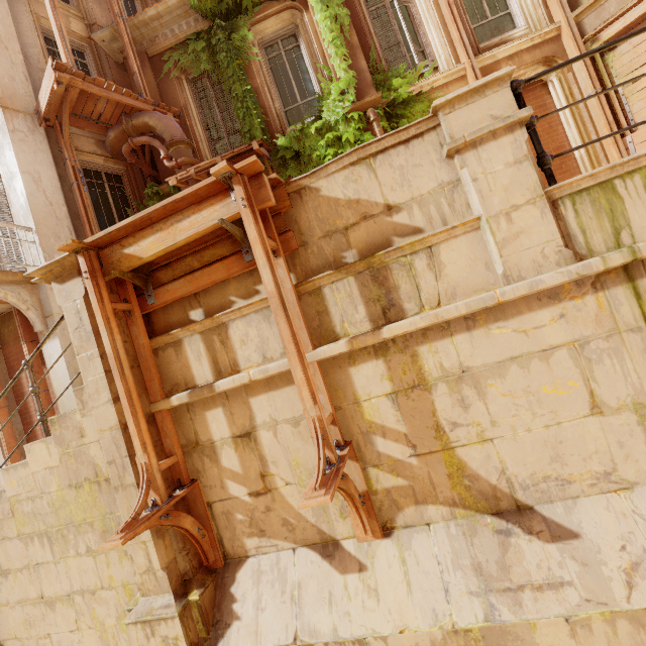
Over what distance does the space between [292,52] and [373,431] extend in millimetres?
10481

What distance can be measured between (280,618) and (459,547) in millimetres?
1770

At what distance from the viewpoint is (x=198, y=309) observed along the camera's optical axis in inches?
138

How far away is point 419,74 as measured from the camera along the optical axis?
8023 mm

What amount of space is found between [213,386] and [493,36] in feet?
35.4

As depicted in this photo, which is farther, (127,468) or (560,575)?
(127,468)

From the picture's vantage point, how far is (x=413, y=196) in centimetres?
297

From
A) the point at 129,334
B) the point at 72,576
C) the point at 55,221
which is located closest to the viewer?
the point at 129,334

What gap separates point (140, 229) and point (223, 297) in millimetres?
1030

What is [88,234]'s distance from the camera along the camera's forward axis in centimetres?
742

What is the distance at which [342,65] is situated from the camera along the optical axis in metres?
7.84

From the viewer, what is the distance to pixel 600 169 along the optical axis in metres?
2.55

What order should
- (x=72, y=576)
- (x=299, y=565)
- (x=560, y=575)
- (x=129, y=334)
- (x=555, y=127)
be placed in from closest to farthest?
1. (x=560, y=575)
2. (x=299, y=565)
3. (x=129, y=334)
4. (x=72, y=576)
5. (x=555, y=127)

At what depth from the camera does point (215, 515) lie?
345 centimetres

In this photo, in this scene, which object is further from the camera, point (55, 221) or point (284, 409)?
point (55, 221)

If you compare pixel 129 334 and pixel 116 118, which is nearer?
pixel 129 334

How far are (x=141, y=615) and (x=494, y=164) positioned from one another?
17.2 ft

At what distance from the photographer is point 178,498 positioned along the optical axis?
3.16m

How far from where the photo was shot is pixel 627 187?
8.39 ft

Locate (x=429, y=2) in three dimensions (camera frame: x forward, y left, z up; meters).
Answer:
(8.02, -2.65, 7.96)

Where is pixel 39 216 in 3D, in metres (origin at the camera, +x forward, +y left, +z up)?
(6.98, 6.12, 2.30)

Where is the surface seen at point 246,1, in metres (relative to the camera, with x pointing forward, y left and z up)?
(8.45, 1.99, 8.41)

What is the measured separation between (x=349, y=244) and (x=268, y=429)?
2.02 m
